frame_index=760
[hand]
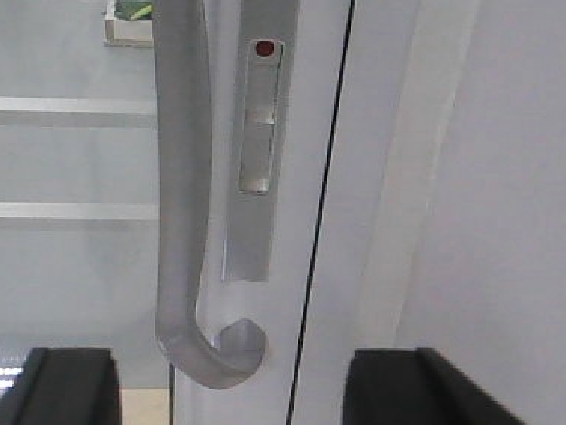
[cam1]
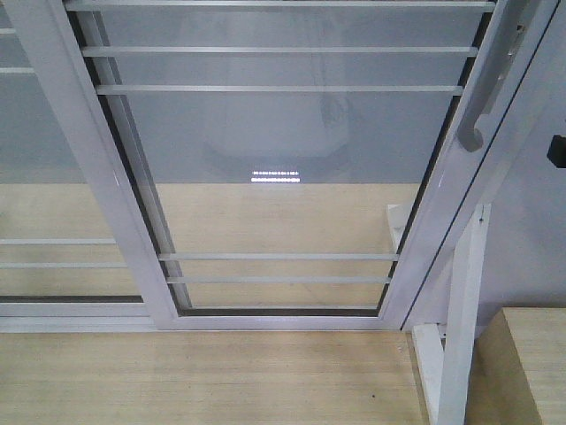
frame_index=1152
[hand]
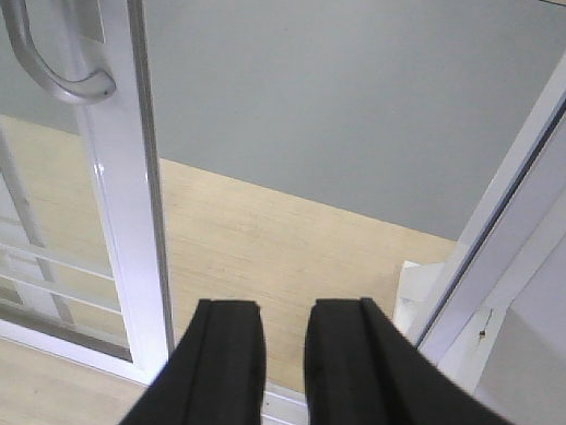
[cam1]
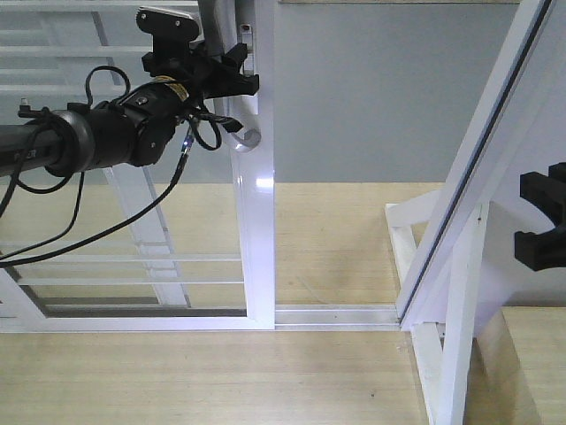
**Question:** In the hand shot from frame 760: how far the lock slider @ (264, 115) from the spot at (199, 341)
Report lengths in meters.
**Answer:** 0.125

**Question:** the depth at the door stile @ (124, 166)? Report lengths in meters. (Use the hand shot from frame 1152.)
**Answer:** 0.609

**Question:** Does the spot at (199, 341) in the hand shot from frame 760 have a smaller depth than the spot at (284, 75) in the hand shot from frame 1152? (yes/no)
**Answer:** yes

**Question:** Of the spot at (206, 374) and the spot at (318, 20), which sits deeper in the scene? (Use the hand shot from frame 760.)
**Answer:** spot at (206, 374)

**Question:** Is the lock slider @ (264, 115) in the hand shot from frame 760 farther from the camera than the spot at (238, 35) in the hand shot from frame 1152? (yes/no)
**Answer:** no

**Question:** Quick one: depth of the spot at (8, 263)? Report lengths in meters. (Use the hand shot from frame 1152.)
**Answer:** 0.933

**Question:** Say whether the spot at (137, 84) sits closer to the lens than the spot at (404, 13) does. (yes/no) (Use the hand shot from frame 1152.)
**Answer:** yes

